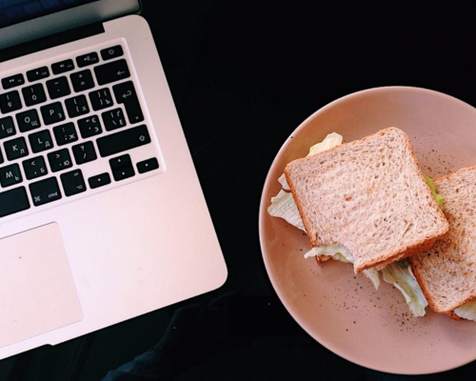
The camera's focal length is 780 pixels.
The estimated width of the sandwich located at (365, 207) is 108 mm.
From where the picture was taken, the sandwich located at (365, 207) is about 583 mm away.
